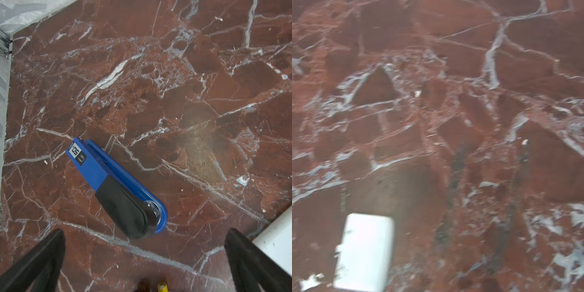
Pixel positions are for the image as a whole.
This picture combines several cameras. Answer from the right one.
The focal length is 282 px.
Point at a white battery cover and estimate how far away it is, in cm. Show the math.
Location: (364, 252)
Opposite edges: (336, 248), (391, 257)
Apparent size = √((391 - 336)² + (257 - 248)²) = 56 px
Actual size ≈ 4.2 cm
Distance = focal length · actual size / apparent size = 282 · 4.2 / 56 = 21.2 cm
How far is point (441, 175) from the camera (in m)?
0.229
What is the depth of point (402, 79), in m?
0.263
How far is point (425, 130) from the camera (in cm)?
24.4
